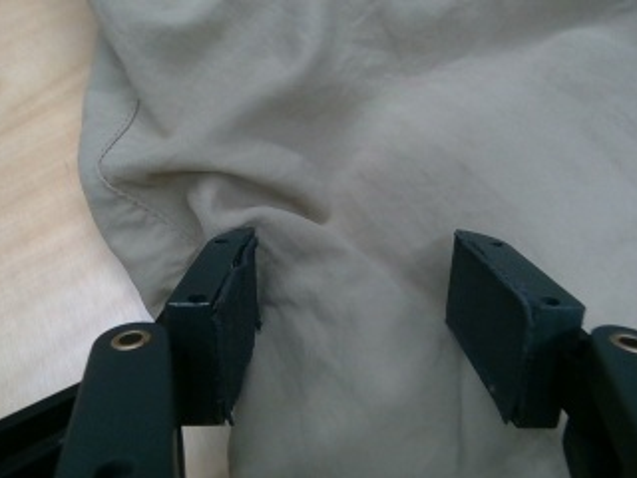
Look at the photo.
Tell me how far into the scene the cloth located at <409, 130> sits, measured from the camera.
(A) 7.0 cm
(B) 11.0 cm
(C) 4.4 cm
B
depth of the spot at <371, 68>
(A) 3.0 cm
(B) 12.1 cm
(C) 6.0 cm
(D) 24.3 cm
B
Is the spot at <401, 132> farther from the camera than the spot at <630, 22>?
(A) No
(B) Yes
A
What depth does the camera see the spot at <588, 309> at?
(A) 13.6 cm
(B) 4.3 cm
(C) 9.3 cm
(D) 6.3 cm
C
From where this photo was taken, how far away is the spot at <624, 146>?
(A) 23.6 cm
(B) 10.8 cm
B
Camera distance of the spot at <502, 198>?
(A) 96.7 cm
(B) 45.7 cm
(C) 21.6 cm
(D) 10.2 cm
D
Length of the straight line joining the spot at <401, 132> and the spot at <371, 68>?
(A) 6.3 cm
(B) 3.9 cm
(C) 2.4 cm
C
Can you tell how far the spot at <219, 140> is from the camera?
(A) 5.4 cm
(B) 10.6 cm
B
